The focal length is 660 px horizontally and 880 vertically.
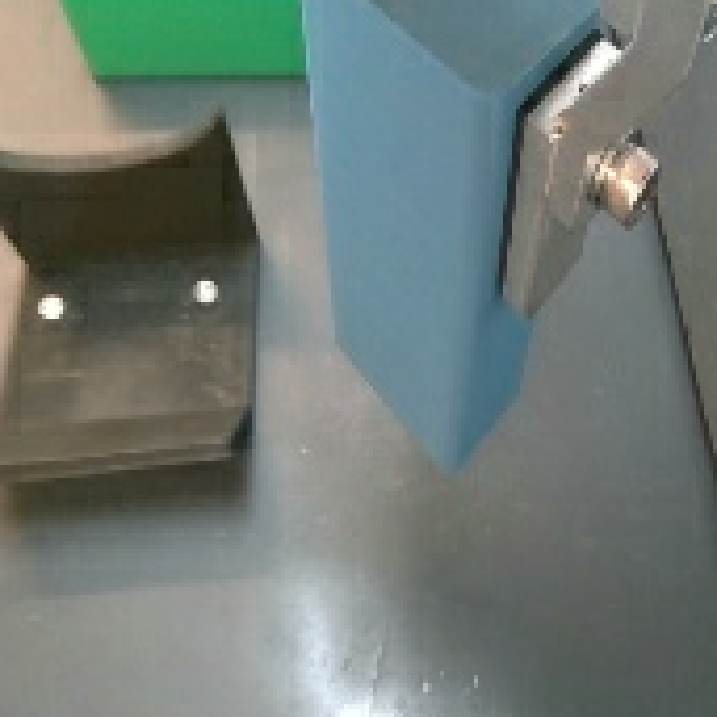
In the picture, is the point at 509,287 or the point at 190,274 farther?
the point at 190,274

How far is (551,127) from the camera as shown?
9.8 cm

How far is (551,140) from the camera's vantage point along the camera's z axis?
3.86 inches

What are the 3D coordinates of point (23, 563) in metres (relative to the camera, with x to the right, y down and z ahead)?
(-0.144, 0.066, 0.298)

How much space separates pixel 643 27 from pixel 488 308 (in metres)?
0.057

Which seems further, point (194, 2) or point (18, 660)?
point (194, 2)

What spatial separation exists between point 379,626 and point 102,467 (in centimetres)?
12.1

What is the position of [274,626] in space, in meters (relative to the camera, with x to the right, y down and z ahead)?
(-0.034, 0.082, 0.277)

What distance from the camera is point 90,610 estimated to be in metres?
0.287

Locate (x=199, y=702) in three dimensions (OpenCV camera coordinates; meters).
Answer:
(-0.062, 0.101, 0.270)

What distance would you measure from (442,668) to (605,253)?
172 mm

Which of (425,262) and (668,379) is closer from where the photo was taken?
(425,262)

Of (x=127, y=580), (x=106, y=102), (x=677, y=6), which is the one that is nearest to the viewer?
(x=677, y=6)

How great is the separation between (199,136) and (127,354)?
0.289 ft

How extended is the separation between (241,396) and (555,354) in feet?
0.487

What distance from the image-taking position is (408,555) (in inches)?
11.08

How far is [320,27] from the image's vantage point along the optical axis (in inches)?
4.64

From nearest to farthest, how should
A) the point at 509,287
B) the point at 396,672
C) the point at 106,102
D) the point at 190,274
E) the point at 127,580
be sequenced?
the point at 509,287
the point at 396,672
the point at 127,580
the point at 190,274
the point at 106,102

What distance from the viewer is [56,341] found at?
0.328 meters

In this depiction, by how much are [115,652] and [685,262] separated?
0.938ft

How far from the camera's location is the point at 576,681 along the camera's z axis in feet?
0.842

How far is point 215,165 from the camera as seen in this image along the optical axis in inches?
11.87

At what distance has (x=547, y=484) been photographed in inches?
11.24
